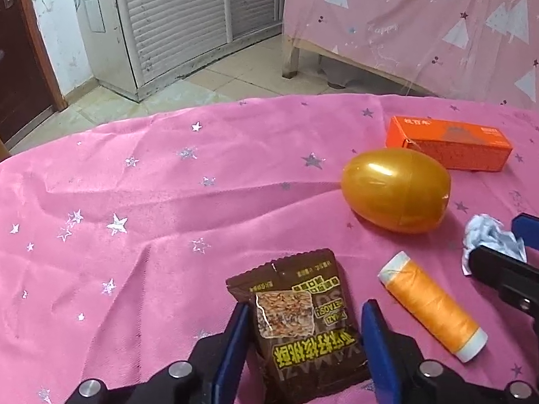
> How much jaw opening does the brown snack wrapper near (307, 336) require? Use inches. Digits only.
1.5
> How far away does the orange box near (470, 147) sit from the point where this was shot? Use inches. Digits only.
6.9
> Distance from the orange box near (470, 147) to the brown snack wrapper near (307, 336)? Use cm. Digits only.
15.7
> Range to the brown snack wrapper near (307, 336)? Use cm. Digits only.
11.1
